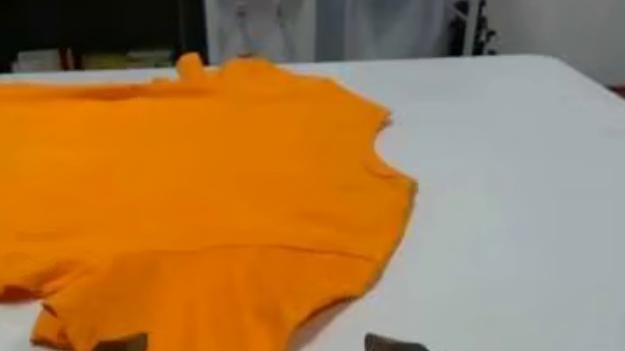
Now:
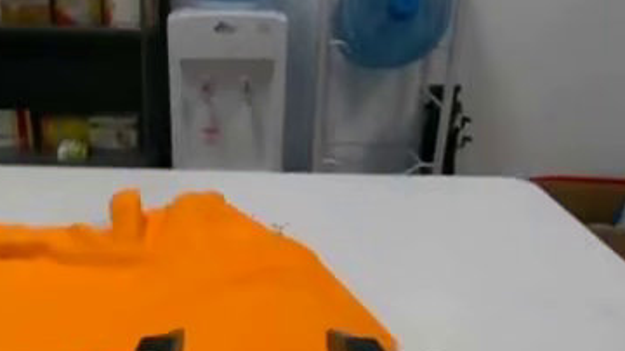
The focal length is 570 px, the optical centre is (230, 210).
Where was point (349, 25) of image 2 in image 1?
out of view
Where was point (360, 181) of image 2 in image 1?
[398, 64]
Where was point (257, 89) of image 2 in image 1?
[289, 12]
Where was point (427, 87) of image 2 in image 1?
[453, 4]
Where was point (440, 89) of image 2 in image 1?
[465, 4]
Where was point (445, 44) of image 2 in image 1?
out of view
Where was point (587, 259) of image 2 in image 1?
[593, 102]
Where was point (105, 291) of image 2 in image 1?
[206, 139]
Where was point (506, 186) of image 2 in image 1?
[526, 60]
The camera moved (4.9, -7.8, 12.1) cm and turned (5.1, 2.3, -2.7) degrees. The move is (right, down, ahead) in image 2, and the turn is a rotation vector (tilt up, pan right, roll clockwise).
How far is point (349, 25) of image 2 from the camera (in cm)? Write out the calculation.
In image 1: out of view, so can't triangulate
Depth by eye: about 141.3 cm
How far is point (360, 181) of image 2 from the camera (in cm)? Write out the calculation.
In image 1: (398, 64)
Lens distortion: small
Without the rotation = (398, 64) rotated by (-5.1, -2.3, 2.7) degrees = (376, 126)
Shift in y = 126 - 181 = -55 px
Pixels from centre = 126 - 210 = -84 px
Depth = (focal length * move down - pixels from centre * move ahead) / shift = (570 * (-7.8) - (-84) * 12.1) / (-55) = (-4446 - (-1016.4)) / (-55) = -3429.6 / (-55) = 62.4 cm
